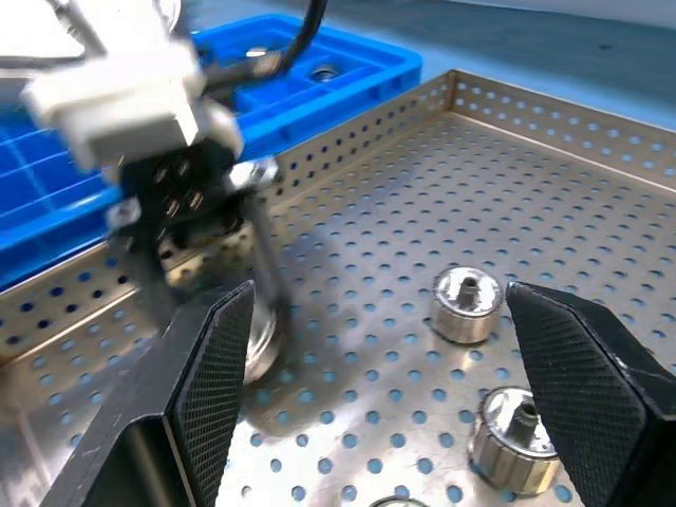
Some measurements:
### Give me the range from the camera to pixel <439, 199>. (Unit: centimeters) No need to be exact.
The camera is 30 cm from pixel <439, 199>.

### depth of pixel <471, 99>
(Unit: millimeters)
378 mm or so.

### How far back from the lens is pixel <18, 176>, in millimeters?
Approximately 302 mm.

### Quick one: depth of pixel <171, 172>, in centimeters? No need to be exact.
That's 17 cm.

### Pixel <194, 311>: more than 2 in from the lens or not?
yes

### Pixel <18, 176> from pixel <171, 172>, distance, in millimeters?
About 211 mm, straight-line.

